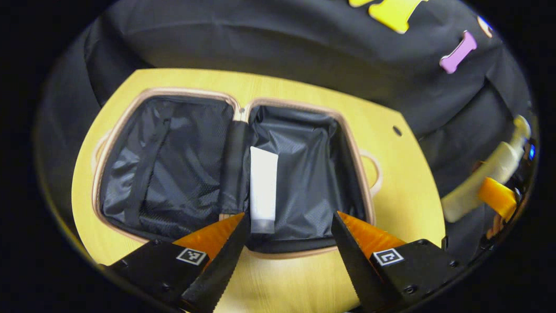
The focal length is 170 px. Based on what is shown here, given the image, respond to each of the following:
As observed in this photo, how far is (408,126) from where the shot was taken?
594 mm

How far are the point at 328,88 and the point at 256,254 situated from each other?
559mm

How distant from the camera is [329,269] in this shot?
0.24m

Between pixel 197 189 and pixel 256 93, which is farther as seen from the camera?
pixel 256 93

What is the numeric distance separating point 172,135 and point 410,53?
68.5cm

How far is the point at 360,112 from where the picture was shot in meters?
0.50

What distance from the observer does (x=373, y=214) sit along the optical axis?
0.24 metres

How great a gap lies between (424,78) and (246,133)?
680 mm

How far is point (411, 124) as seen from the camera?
57.8 cm

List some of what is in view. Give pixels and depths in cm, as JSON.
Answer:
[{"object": "pale wooden table", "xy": [411, 188], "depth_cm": 39.1}, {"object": "grey cap", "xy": [263, 226], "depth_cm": 23.8}]

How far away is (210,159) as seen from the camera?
248mm

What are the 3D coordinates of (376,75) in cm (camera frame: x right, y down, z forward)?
(32.3, -30.3, 42.0)

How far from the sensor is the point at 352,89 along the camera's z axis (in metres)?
0.50

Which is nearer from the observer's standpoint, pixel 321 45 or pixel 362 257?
pixel 362 257

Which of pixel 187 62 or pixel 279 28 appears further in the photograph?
pixel 187 62

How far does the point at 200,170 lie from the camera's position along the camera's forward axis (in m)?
0.23

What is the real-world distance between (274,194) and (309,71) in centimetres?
41.0

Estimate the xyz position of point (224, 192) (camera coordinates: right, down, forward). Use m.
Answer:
(-0.074, 0.056, 0.214)
